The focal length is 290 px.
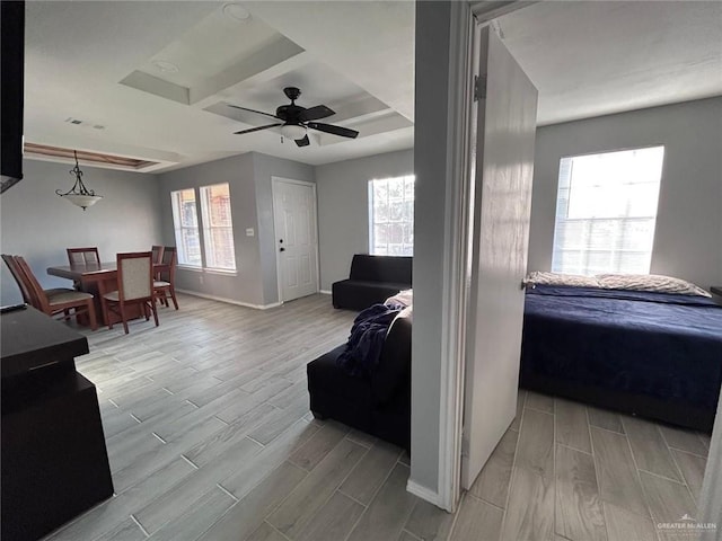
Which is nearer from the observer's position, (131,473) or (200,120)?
(131,473)

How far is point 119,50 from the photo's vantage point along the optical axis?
1.88 m

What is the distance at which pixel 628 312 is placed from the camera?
2.26m

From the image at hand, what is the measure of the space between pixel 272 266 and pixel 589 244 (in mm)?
4420

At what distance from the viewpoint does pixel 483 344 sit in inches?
55.6

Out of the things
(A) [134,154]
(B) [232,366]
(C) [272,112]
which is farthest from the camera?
(A) [134,154]

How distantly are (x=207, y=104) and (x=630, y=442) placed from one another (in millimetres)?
4133

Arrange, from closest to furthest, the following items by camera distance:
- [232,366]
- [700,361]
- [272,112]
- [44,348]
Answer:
[44,348] → [700,361] → [232,366] → [272,112]

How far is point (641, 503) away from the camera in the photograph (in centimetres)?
136

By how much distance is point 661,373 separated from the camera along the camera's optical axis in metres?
1.82

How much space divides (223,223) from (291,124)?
10.3 ft

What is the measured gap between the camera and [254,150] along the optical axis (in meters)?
4.39

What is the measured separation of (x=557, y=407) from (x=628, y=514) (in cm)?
82

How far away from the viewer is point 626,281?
121 inches

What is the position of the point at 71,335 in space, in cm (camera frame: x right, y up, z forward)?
(-124, -28, 125)

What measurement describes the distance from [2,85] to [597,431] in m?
3.30

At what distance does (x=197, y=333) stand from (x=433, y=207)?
360cm

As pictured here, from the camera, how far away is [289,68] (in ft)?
7.14

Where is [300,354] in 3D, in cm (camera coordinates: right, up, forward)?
(-62, -86, 301)

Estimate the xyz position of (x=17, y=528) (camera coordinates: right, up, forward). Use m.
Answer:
(-1.37, -1.03, 1.17)

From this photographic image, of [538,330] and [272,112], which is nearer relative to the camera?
[538,330]

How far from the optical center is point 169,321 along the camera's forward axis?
13.6 ft

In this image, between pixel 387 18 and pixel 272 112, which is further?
pixel 272 112
